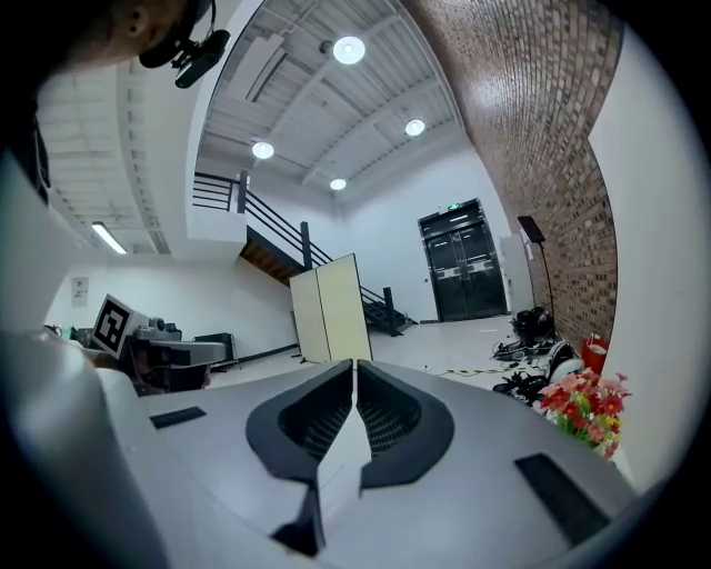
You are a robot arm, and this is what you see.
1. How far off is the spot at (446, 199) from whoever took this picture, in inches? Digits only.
172.5
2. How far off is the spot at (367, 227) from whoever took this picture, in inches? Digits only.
243.1
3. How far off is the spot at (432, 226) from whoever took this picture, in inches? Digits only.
188.3
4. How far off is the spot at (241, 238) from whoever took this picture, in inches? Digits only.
109.3
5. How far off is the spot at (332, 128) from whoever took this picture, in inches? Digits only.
153.2
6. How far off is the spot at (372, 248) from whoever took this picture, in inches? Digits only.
237.6
